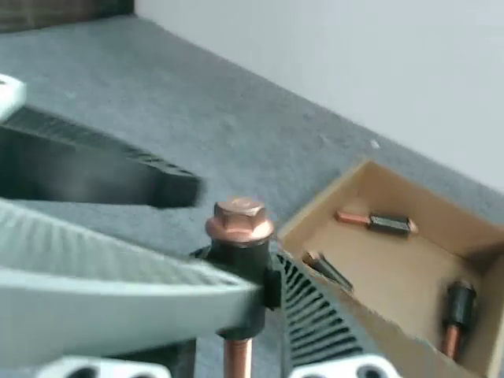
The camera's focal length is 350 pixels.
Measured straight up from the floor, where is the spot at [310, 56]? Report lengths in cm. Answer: 7.7
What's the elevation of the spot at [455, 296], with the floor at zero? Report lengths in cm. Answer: 1.9
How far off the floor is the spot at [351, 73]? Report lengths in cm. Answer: 7.5
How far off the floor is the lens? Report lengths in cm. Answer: 24.0
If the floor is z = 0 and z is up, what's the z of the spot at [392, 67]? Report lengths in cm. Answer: 10.2
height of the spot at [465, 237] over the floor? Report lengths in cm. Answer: 3.6
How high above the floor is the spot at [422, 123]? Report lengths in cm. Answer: 4.7
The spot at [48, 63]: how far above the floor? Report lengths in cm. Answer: 0.0
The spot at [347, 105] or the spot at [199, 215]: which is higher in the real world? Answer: spot at [347, 105]
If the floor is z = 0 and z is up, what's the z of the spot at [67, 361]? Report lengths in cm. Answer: 16.9
